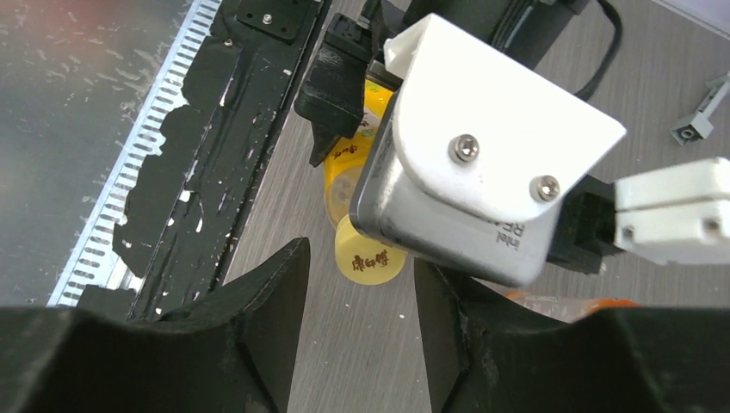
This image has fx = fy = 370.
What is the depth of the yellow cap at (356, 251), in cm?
16.4
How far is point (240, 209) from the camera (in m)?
0.389
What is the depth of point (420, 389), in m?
0.398
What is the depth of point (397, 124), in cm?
7.0
